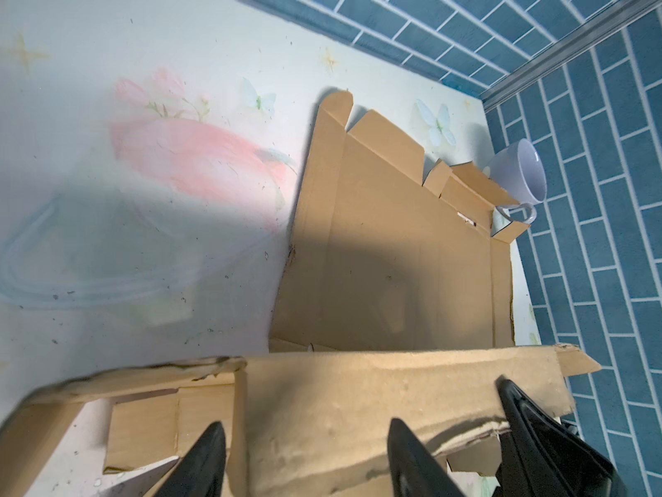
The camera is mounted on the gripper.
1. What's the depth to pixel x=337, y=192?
around 36.6 centimeters
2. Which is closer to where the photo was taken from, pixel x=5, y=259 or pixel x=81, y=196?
pixel x=5, y=259
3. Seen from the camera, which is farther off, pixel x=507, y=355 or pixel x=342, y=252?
pixel x=342, y=252
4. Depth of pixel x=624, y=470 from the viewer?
around 59.5 centimeters
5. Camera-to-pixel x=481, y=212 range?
around 58.1 centimeters
